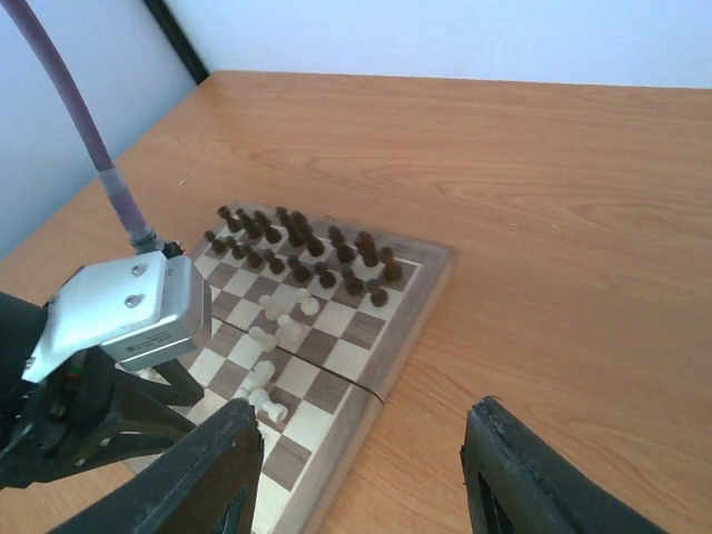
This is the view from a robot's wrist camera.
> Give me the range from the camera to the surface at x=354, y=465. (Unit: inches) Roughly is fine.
Depth: 13 inches.
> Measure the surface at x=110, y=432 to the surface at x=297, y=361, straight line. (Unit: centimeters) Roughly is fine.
Around 18 centimeters, point to point.
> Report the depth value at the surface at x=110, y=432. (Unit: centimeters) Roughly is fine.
Maybe 21 centimeters.
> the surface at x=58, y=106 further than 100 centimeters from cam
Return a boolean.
False
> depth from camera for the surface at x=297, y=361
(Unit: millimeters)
The camera is 367 millimeters from the surface at x=297, y=361.
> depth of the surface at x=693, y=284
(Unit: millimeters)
Around 327 millimeters.
